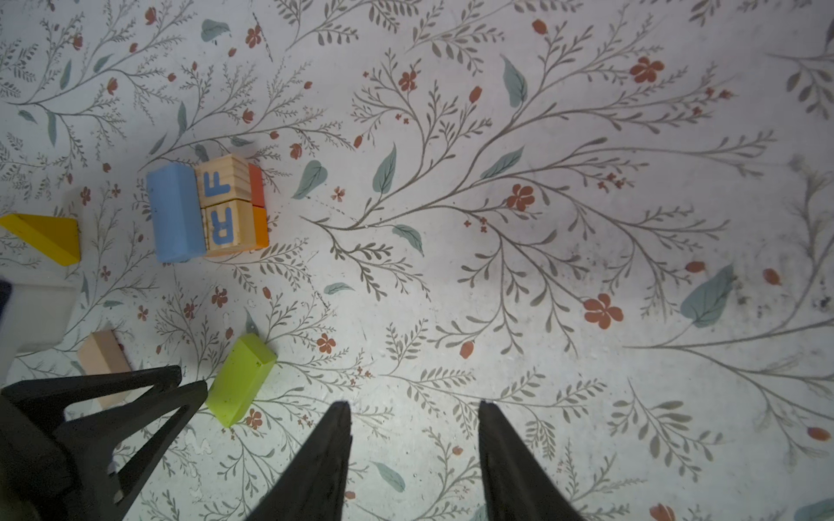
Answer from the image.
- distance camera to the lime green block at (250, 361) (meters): 0.213
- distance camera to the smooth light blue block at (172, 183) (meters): 0.196
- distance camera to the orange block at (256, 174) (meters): 0.225
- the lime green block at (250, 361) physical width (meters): 0.033
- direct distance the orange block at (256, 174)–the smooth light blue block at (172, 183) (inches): 2.0
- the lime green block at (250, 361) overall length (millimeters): 64
